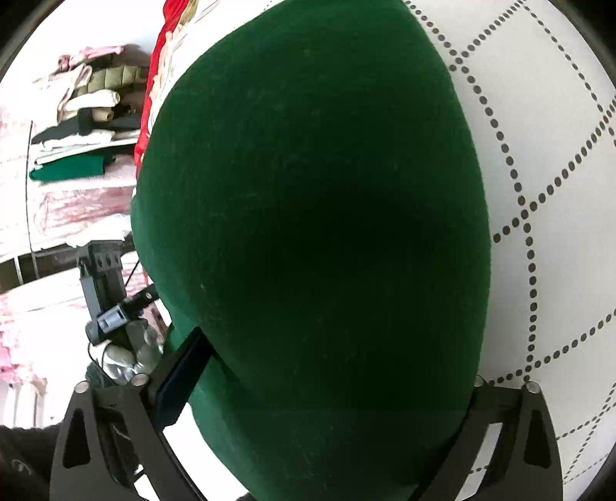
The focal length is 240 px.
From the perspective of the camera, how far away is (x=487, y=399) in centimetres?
5.5

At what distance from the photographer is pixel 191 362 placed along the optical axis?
87 mm

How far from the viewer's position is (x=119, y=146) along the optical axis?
0.962 metres
